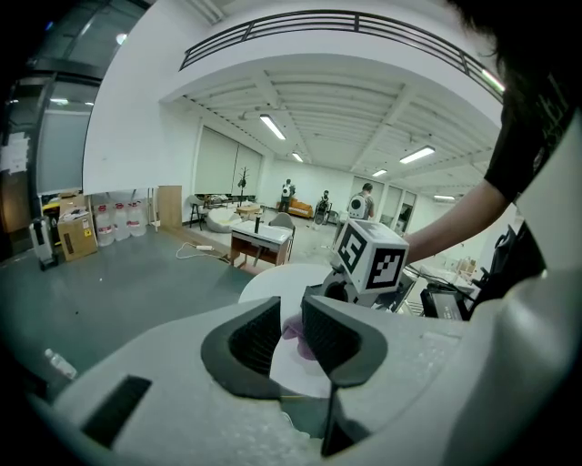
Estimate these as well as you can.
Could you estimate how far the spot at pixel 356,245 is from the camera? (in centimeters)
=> I'd say 16.1 cm.
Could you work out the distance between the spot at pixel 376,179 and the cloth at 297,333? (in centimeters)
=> Just about 604.1 cm.
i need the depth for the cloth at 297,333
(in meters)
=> Roughly 0.177 m from the viewpoint.
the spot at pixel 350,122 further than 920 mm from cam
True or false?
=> True
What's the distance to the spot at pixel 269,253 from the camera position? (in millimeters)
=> Somewhere near 1689 mm.
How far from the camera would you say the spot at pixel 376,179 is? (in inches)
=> 186.1 in.
